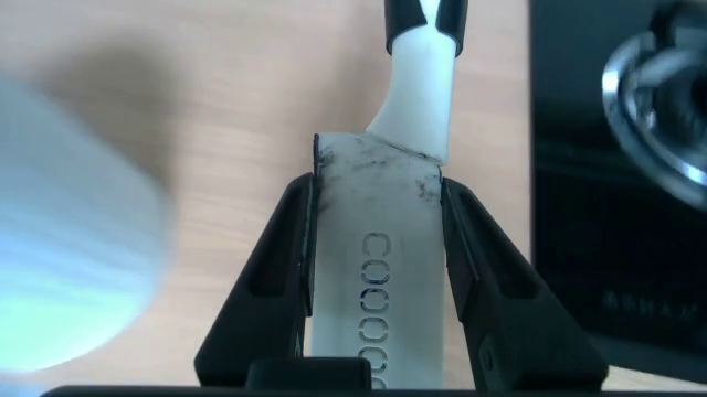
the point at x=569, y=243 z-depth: 29 centimetres
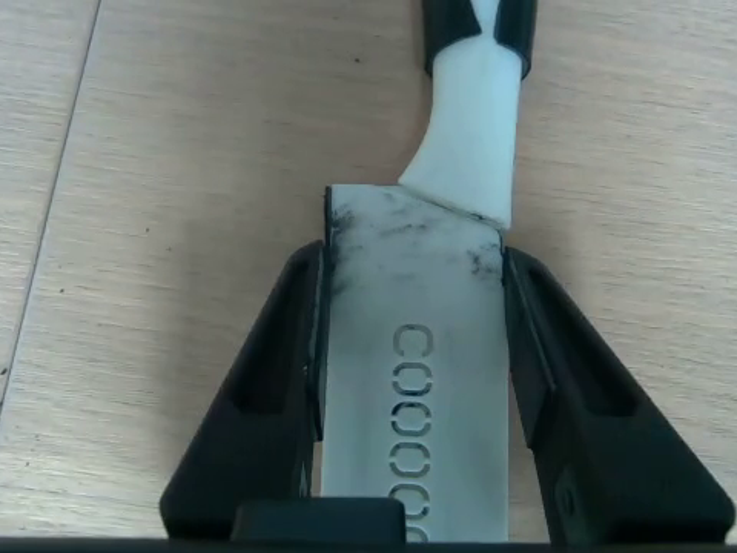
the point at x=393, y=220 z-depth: 13 centimetres
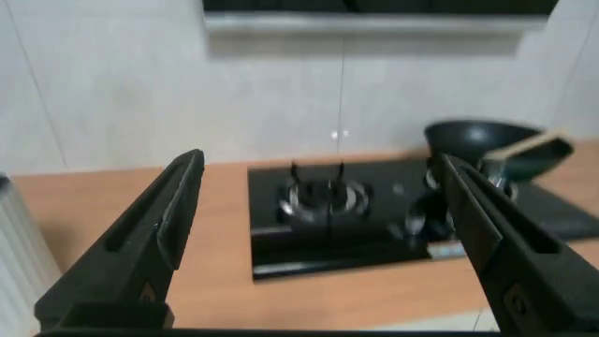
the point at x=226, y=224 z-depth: 60 centimetres
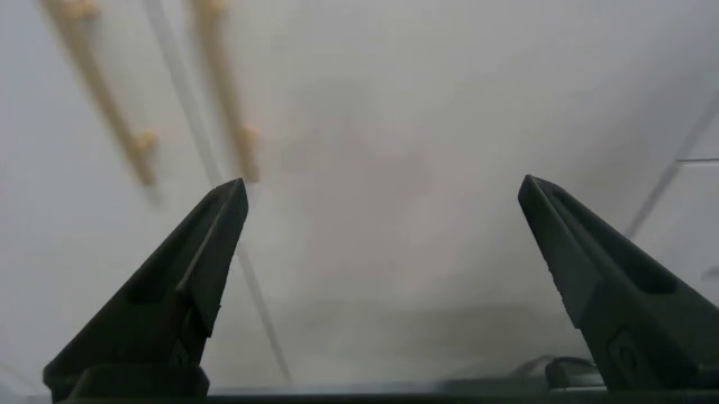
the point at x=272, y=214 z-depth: 30 centimetres
